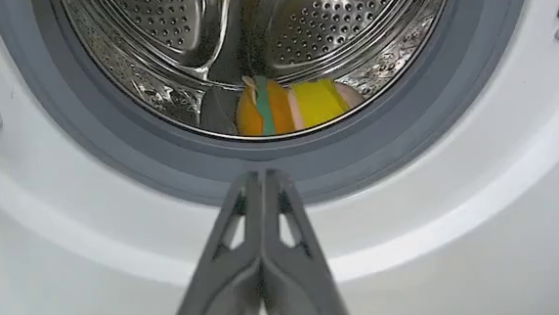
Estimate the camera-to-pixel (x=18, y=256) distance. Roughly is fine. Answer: 39 centimeters
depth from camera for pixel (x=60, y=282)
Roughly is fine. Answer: 42 centimeters
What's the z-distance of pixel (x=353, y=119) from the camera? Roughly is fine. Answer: 43 centimeters
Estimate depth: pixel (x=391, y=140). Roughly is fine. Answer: 37 centimeters
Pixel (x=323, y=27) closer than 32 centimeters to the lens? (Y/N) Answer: N
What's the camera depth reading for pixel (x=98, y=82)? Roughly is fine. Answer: 40 centimeters
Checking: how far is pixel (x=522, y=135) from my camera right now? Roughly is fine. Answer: 37 centimeters
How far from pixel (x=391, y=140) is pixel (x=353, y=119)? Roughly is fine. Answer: 7 centimeters
